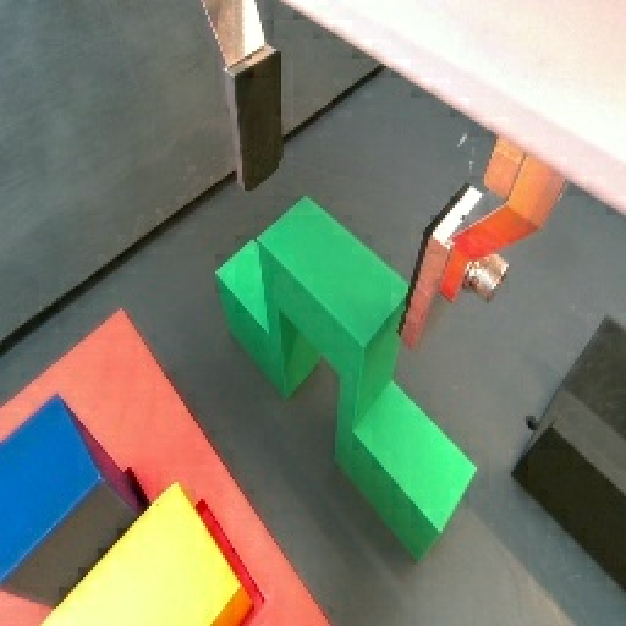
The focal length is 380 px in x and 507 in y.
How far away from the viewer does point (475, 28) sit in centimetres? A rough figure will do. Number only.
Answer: 6
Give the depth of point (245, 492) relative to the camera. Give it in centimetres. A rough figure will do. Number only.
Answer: 21
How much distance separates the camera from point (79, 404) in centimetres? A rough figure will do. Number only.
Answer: 18
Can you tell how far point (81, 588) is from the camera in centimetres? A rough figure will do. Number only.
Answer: 12
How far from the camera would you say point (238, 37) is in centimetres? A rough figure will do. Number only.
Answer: 15
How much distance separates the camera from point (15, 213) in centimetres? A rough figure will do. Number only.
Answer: 26
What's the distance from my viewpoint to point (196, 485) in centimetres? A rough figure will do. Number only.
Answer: 16
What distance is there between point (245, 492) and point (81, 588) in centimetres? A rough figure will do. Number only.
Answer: 10
